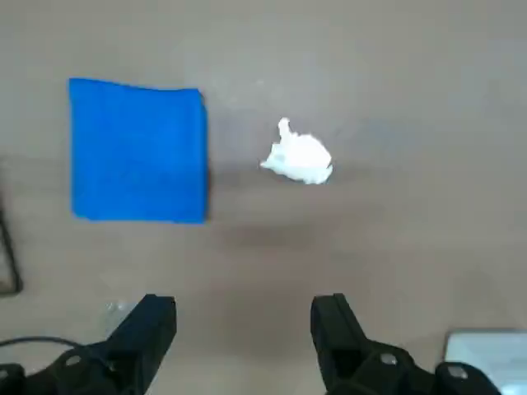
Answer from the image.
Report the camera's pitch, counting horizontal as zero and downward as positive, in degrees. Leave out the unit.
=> 78
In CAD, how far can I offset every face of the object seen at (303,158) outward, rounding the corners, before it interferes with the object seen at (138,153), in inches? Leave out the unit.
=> 2.9
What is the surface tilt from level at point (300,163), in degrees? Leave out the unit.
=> 14
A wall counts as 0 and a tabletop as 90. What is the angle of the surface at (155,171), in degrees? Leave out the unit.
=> 89
